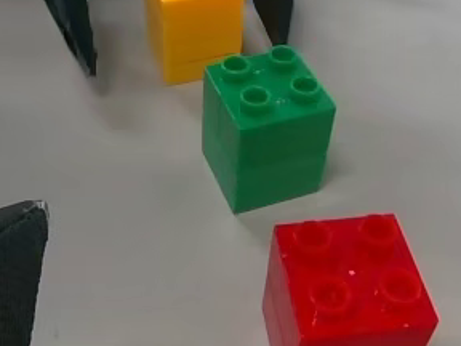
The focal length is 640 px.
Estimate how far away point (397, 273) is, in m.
0.139
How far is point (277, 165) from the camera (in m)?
0.188
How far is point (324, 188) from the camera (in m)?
0.205
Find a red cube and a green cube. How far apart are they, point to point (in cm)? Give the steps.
Red cube: at (351, 319), depth ≈ 13.4 cm
Green cube: at (269, 114), depth ≈ 17.8 cm
Gap in the image plane ≈ 4.8 cm
Depth gap = 17.8 - 13.4 = 4.4 cm
Straight-line distance = sqrt(gap in the image plane^2 + depth gap^2) = sqrt(4.8^2 + 4.4^2) = 6.5 cm
